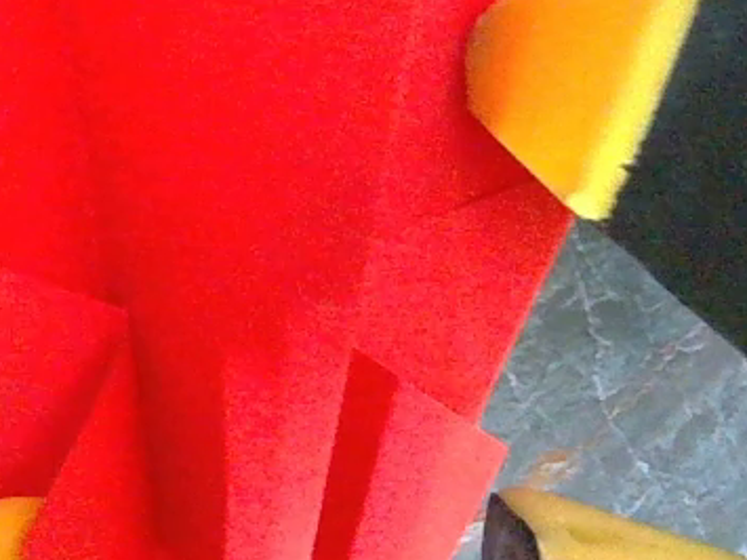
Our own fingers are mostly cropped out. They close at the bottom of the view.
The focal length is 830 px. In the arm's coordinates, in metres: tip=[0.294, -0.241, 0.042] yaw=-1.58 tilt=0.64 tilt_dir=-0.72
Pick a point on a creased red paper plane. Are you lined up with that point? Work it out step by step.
Creased red paper plane: at (120, 184)
Going straight down, the gripper lands at: (209, 497)
Error right in the picture: about -0.009 m
Error up in the picture: about 0.041 m
Picture right, in the arm's axes = (cos(yaw), sin(yaw)) = (cos(-1.58), sin(-1.58)) = (-0.009, -1.000)
Picture up, in the arm's axes = (-sin(yaw), cos(yaw)) = (1.000, -0.009)
Move = error right * picture right + error up * picture up = -0.009 * (-0.009, -1.000) + 0.041 * (1.000, -0.009) = (0.041, 0.009) m
Target = tip + move = (0.294, -0.241) + (0.041, 0.009) = (0.335, -0.232) m
Distance to move = sqrt(0.041^2 + 0.009^2) = 0.042 m
Lined up (within 0.02 m)? 0.042 >= 0.02, so no
